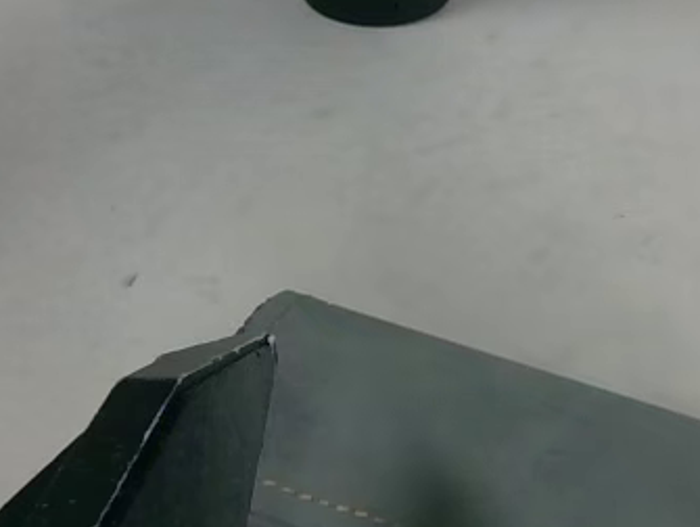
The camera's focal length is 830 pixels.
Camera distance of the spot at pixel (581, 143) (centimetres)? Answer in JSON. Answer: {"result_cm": 24}
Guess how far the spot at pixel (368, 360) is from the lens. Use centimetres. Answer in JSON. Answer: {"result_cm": 18}
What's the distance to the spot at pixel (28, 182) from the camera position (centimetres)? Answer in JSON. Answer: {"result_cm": 24}
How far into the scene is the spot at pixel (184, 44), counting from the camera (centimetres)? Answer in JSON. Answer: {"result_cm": 28}
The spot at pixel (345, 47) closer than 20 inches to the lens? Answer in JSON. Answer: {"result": true}
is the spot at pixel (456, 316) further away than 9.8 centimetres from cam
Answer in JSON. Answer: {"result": true}
